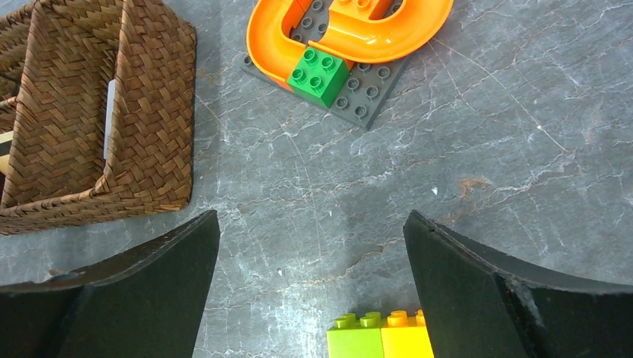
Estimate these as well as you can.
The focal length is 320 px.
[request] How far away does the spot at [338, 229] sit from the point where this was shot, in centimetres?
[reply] That's 22.7 centimetres.
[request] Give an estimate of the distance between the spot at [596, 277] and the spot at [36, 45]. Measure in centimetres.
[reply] My estimate is 43.8 centimetres.
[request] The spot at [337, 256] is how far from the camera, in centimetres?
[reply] 22.3 centimetres or so.
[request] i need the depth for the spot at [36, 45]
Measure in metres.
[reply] 0.275 metres from the camera.
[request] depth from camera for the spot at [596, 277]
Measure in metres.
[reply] That's 0.172 metres.
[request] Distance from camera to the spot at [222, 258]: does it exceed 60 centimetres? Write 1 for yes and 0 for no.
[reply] 0
